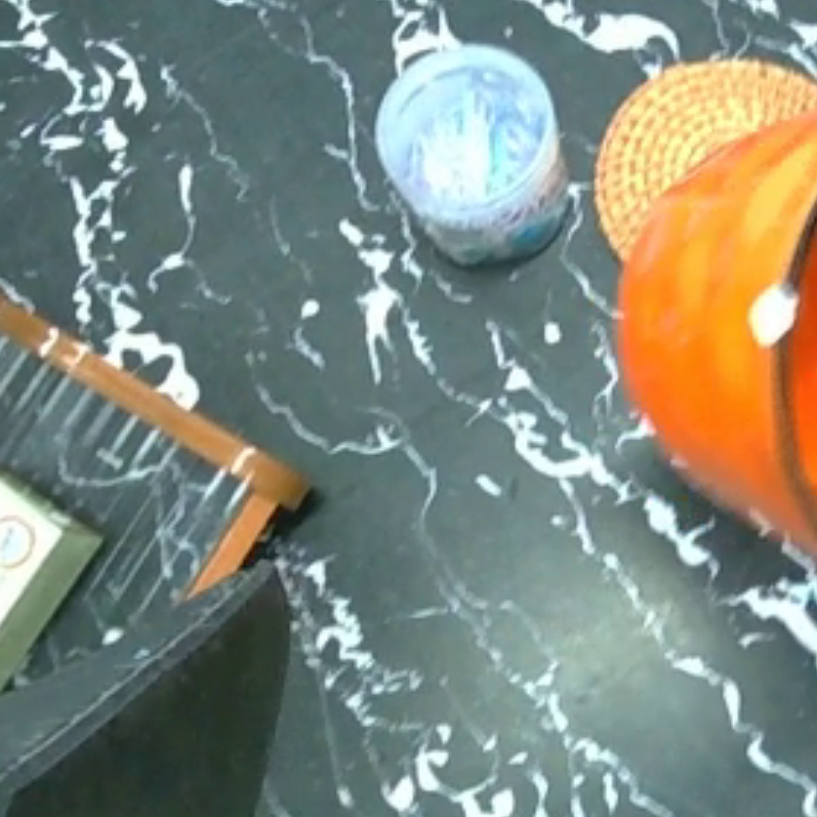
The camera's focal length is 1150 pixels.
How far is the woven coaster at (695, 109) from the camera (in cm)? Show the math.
True size: about 8.3 cm
Edges: (595, 200), (771, 64)
Apparent size = sqrt((771 - 595)^2 + (200 - 64)^2) = 222 px
Depth = focal length * true size / apparent size = 1150 * 8.3 / 222 = 43.0 cm
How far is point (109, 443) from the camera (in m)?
0.418
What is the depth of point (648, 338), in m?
0.223
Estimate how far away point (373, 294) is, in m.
0.423
